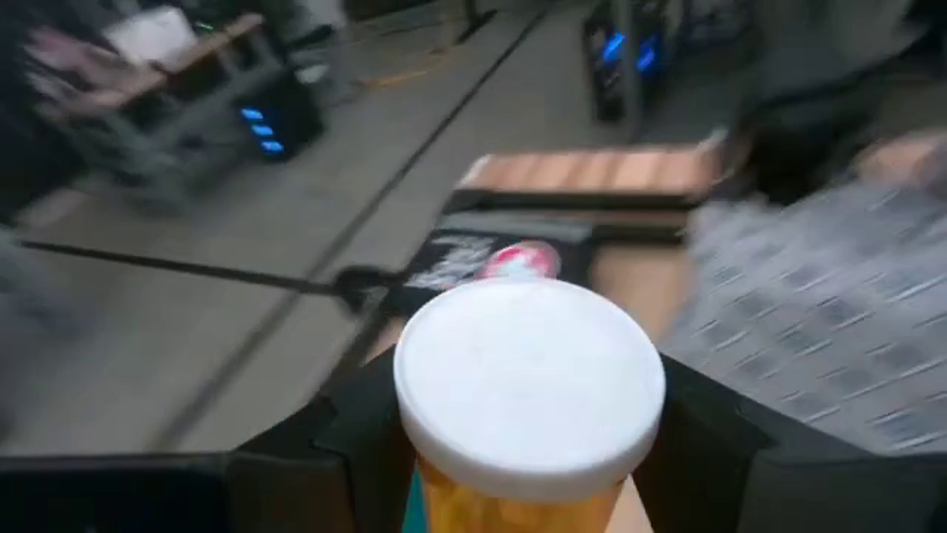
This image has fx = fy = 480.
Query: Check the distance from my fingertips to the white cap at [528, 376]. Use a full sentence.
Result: Right now, the white cap at [528, 376] is 3.2 cm from the gripper tips.
